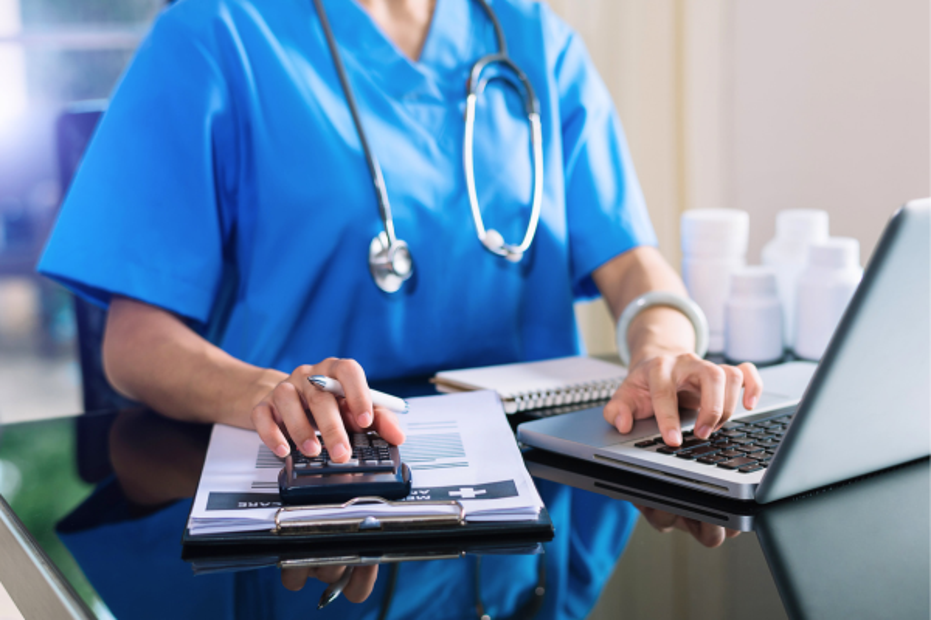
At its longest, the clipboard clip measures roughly eleven centimetres.
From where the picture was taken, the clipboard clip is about eighty centimetres away.
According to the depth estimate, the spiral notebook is one hundred sixteen centimetres from the camera.
